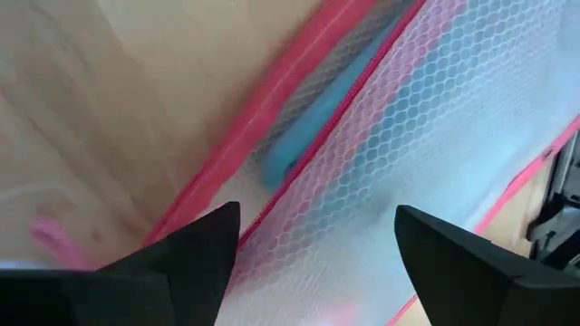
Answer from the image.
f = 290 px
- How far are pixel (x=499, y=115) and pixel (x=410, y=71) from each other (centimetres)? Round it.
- 7 centimetres.
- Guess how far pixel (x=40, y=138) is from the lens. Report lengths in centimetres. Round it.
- 10 centimetres.
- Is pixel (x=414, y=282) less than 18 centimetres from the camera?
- Yes.
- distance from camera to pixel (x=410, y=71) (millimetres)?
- 112 millimetres.
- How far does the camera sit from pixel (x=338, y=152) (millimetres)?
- 112 millimetres.
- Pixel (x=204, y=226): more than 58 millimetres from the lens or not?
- Yes.
